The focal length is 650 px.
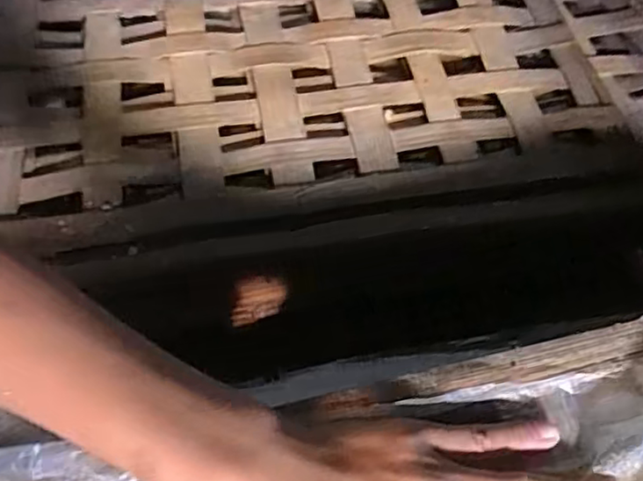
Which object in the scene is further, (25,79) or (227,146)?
(25,79)

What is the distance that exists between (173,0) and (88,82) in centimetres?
14.2

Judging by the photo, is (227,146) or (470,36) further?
(470,36)

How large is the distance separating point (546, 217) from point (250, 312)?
0.840 ft

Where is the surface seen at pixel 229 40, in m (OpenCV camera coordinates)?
(-0.082, -0.181, 0.616)

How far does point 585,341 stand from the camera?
32.2 centimetres

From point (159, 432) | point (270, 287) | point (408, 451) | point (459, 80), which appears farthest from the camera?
point (459, 80)

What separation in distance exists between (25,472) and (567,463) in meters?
0.243

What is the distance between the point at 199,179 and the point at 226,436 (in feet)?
0.987

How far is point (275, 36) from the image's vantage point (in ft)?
2.026

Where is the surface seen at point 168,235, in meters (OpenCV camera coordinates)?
(-0.111, -0.003, 0.483)

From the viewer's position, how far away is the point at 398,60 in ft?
1.971

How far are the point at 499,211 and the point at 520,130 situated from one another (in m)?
0.086

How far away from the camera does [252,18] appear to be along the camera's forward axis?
25.10 inches

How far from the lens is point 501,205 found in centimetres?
51.6

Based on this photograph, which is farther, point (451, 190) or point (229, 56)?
point (229, 56)

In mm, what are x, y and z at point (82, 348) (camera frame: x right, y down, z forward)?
(-93, 42, 258)

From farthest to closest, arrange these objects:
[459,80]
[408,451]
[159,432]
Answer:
[459,80] → [408,451] → [159,432]

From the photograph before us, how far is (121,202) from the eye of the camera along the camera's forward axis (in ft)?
1.643

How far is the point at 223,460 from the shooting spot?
0.245m

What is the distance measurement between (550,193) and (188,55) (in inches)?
13.28

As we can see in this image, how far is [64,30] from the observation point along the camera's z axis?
64.2 centimetres

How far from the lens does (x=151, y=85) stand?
579 millimetres
